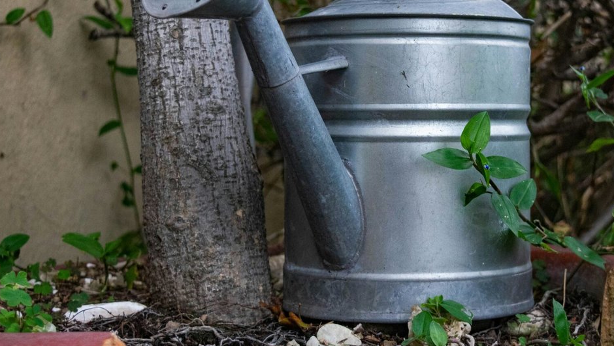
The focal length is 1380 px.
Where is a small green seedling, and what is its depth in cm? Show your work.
Position in the image: (498, 198)
Edges: (458, 139), (601, 267)
Span in the image = √((601 − 458)² + (267 − 139)²) = 192 px
Real span ≈ 17.0 cm
Depth = focal length × real span / span in the image = 1380 × 17.0 / 192 = 122.2 cm
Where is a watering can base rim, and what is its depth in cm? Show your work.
Position in the image: (405, 293)
Edges: (284, 297), (531, 291)
Span in the image = √((531 − 284)² + (297 − 291)²) = 247 px
Real span ≈ 22.5 cm
Depth = focal length × real span / span in the image = 1380 × 22.5 / 247 = 125.7 cm
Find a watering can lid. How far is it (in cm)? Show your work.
Position in the image: (413, 3)
Edges: (285, 20), (530, 20)
Span in the image = 530 − 285 = 245 px
Real span ≈ 22.8 cm
Depth = focal length × real span / span in the image = 1380 × 22.8 / 245 = 128.4 cm
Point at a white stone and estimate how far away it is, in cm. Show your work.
Position in the image: (104, 311)
Edges: (66, 316), (145, 305)
Span in the image = √((145 − 66)² + (316 − 305)²) = 80 px
Real span ≈ 7.4 cm
Depth = focal length × real span / span in the image = 1380 × 7.4 / 80 = 127.7 cm
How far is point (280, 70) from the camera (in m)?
1.166
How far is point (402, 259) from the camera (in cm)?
124.6
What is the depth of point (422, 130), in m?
1.256
